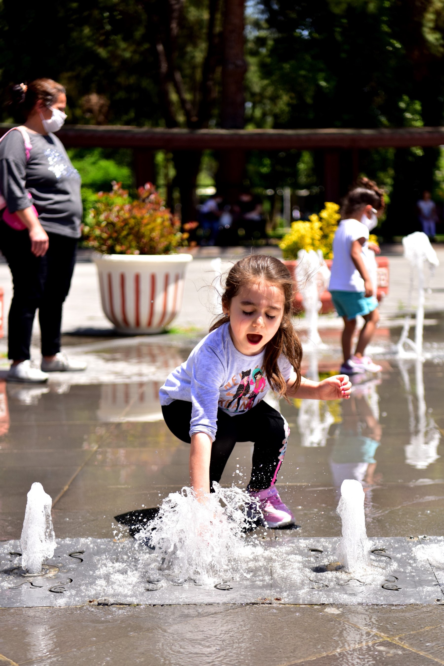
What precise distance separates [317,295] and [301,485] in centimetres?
500

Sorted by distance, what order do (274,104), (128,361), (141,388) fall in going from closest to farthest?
(141,388) < (128,361) < (274,104)

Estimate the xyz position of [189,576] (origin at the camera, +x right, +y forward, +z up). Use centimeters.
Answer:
(-11, 283, -83)

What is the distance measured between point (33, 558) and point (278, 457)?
3.50ft

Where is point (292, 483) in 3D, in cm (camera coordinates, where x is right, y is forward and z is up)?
(34, 395, -71)

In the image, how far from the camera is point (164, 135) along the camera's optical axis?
77.7 ft

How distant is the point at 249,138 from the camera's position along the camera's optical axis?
24.4 meters

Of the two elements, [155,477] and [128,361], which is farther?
[128,361]

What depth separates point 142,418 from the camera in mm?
5273

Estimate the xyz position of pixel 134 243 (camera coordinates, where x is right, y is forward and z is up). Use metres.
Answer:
(-0.94, 8.86, 0.96)

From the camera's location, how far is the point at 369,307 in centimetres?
654

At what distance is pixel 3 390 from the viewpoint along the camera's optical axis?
6.06 meters

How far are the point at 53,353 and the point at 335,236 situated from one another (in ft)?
8.04

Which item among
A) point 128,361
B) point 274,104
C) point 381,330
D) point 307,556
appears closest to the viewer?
point 307,556

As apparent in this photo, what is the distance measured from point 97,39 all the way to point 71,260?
23912mm

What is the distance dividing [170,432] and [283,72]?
26.6 meters

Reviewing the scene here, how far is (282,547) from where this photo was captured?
123 inches

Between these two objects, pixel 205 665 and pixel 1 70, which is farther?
pixel 1 70

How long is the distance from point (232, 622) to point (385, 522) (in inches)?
43.1

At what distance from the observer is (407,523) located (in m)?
3.37

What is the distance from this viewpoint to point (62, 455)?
4.45 meters

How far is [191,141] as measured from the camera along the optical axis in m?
24.1
